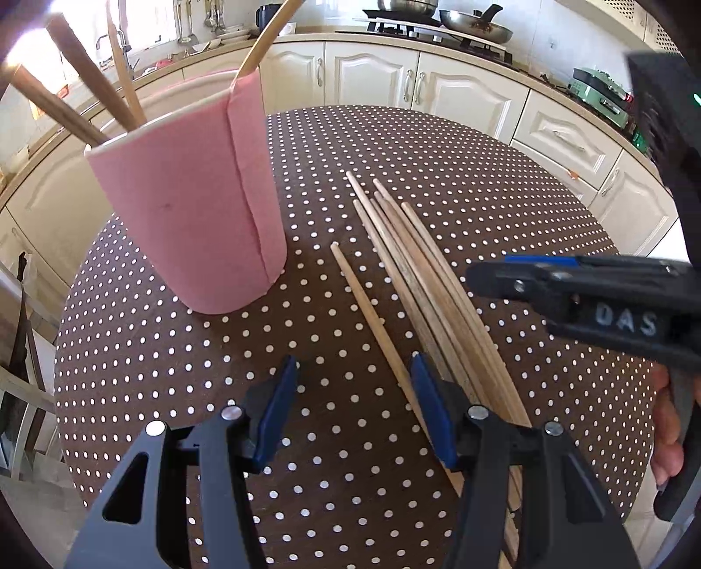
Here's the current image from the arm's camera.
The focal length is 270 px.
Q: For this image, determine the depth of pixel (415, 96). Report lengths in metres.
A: Roughly 0.809 m.
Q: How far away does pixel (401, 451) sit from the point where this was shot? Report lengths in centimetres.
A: Looks like 10.3 cm.
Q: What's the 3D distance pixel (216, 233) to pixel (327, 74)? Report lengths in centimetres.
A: Estimated: 120.1 cm.
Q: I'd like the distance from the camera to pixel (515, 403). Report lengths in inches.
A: About 4.4 in from the camera.
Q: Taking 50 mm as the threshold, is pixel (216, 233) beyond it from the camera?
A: Yes.
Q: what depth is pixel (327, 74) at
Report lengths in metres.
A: Its depth is about 0.873 m.
